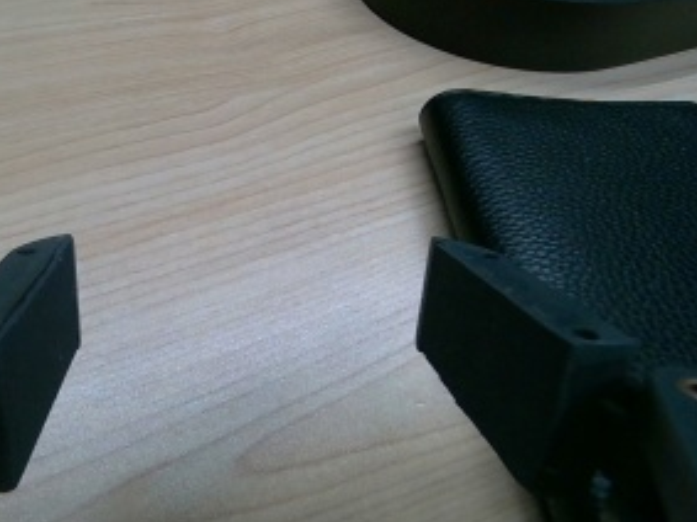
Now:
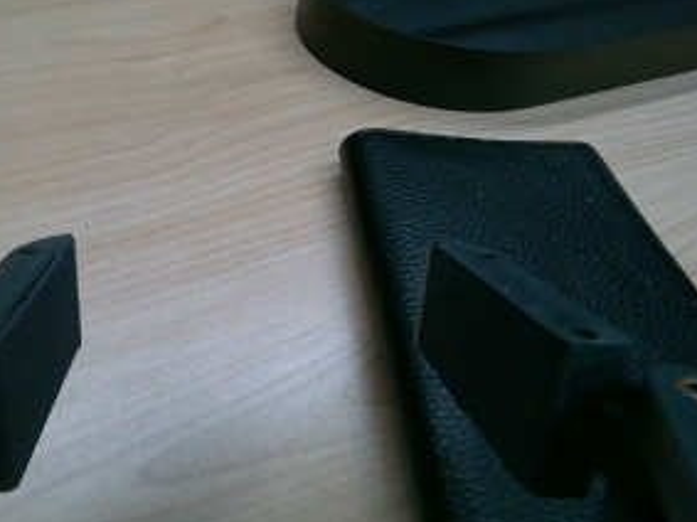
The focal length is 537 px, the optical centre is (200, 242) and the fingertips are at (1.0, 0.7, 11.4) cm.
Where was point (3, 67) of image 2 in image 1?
[47, 29]
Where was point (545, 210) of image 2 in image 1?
[661, 176]
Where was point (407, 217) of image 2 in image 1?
[510, 185]
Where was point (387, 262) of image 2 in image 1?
[493, 234]
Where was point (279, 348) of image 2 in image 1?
[373, 327]
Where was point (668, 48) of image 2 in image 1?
out of view
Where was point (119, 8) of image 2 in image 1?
out of view
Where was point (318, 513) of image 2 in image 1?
[435, 505]
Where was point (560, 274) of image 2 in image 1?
[690, 246]
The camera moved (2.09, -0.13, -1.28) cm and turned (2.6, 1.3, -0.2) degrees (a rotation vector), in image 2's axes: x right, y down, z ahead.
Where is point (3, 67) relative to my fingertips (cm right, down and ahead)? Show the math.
Match in image 1: (47, 29)
Lens distortion: small
Without the rotation = (47, 29) rotated by (-2.6, -1.3, 0.2) degrees = (37, 55)
Disparity in x = 37 - 3 = 34 px
Pixels from centre = 37 - 200 = -163 px
Depth = (focal length × move right - pixels from centre × move ahead) / disparity = (537 × 2.09 - (-163) × (-1.28)) / 34 = (1122.33 - 208.64) / 34 = 913.69 / 34 = 26.9 cm
Right of the camera = (x - centre x) × depth / focal length = (3 - 200) × 26.9 / 537 = -9.9 cm
Down from the camera = (y - centre y) × depth / focal length = (67 - 242) × 26.9 / 537 = -8.8 cm
Offset = (right, down, depth) - fingertips = (-9.9, -8.8, 26.9) - (1.0, 0.7, 11.4) = (-10.9, -9.5, 15.5) cm
Is that point where the fingertips would close? no
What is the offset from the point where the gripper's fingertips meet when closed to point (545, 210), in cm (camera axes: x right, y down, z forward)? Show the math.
Match in image 1: (661, 176)
Lens distortion: small
Without the rotation = (661, 176) rotated by (-2.6, -1.3, 0.2) degrees = (638, 203)
Disparity in x = 638 - 545 = 93 px
Pixels from centre = 638 - 200 = 438 px
Depth = (focal length × move right - pixels from centre × move ahead) / disparity = (537 × 2.09 - 438 × (-1.28)) / 93 = (1122.33 - (-560.64)) / 93 = 1682.97 / 93 = 18.1 cm
Right of the camera ≈ 11.8 cm
Down from the camera ≈ -1.1 cm
Offset = (right, down, depth) - fingertips = (11.8, -1.1, 18.1) - (1.0, 0.7, 11.4) = (10.8, -1.8, 6.7) cm
Is that point where the fingertips would close? no
